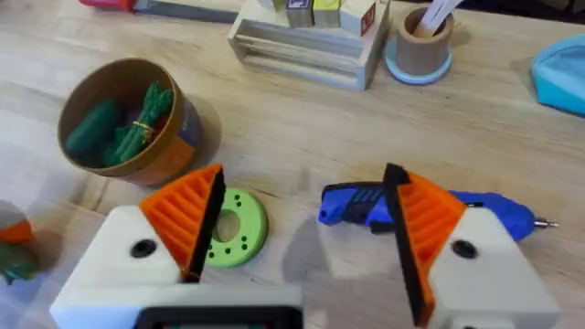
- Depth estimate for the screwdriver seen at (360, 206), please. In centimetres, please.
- ~34.0 centimetres.
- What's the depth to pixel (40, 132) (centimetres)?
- ~49.7 centimetres.
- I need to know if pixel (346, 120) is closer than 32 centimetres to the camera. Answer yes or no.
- No.
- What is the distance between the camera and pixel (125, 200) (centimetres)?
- ~43.2 centimetres.
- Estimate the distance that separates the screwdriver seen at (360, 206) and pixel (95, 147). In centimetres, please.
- ~29.9 centimetres.
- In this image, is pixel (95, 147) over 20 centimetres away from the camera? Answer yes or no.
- Yes.
